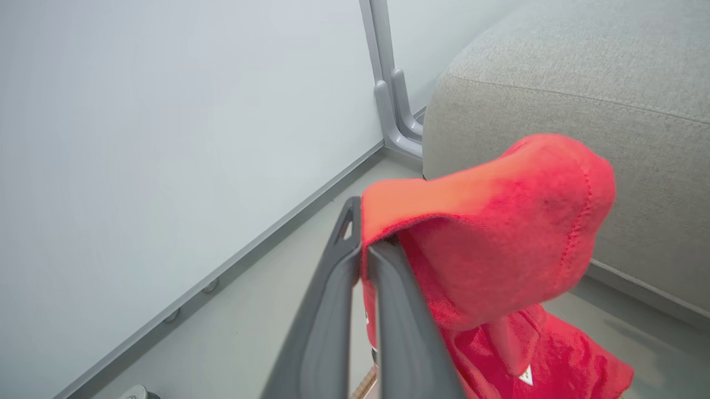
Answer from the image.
### At what distance from the camera does point 333,49 appear? Reply in plain English.
0.550 meters from the camera.

### At what distance from the camera does point 285,190 appear? Reply in plain English.
0.624 meters from the camera.

### At what distance from the camera does point 68,40 appear? Reply in plain English.
0.305 meters from the camera.

### At what distance from the camera does point 75,31 appear? Reply in plain English.
0.306 meters from the camera.

### At what distance from the camera does point 274,266 appear? Reply in plain English.
0.659 meters from the camera.

### At what distance from the camera does point 200,190 appear? Reply in plain English.
0.497 meters from the camera.

### 0.7 meters: is point 436,167 farther than that from the camera?
no

### How far apart, point to point, are point 200,190 and point 75,31? Reply in plain English.
It's about 0.274 meters.

